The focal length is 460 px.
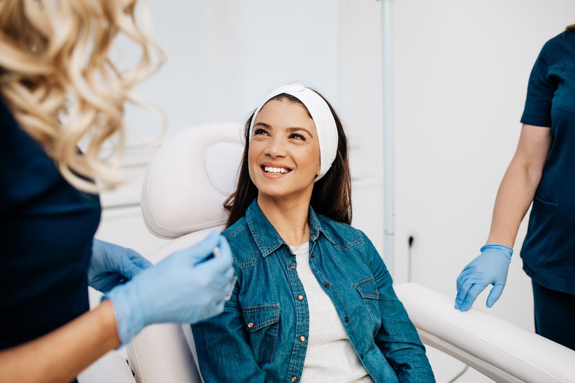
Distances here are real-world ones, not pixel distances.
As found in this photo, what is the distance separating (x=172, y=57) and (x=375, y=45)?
1.02m

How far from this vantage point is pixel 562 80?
1.15 m

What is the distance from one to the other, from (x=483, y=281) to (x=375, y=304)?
0.29 m

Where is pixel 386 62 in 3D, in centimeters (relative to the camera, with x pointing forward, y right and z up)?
(170, 36, 47)

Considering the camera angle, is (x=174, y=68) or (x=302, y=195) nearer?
(x=302, y=195)

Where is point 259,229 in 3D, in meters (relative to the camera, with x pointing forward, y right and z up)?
(1.13, -0.07, -0.09)

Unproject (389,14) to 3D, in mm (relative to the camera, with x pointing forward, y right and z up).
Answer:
(1657, 366, 633)

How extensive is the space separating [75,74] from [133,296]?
0.93 feet

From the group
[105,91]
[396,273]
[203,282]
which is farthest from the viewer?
[396,273]

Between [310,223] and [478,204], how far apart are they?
48.1 inches

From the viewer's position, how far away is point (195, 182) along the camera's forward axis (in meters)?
1.20

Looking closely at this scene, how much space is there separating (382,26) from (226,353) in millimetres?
1279

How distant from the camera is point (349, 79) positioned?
8.39 feet

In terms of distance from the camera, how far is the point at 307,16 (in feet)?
7.80

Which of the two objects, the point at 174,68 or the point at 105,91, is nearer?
the point at 105,91

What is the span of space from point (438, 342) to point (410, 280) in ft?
4.29

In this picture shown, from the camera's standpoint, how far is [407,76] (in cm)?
229

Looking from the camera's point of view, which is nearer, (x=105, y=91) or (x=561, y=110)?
(x=105, y=91)

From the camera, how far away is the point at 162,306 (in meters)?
0.62

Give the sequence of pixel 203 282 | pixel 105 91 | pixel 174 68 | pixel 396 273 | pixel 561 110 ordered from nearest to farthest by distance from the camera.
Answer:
pixel 105 91 → pixel 203 282 → pixel 561 110 → pixel 174 68 → pixel 396 273

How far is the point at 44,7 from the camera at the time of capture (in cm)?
52

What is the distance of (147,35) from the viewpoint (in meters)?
0.55

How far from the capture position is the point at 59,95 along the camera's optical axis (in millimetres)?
523
